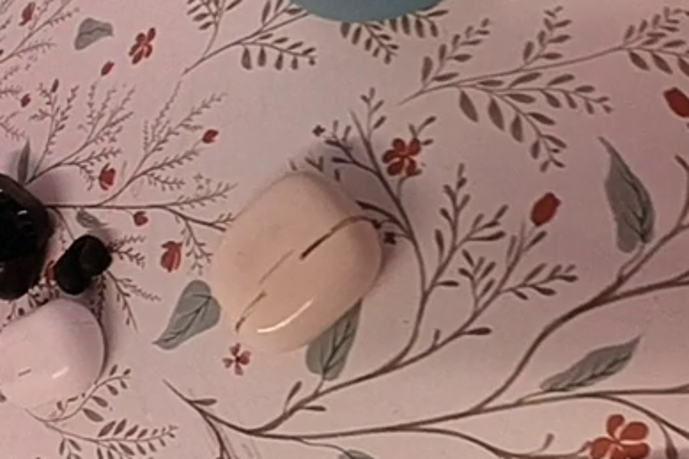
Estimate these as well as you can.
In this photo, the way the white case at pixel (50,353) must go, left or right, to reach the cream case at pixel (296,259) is right.
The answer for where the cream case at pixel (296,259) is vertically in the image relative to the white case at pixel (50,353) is up.
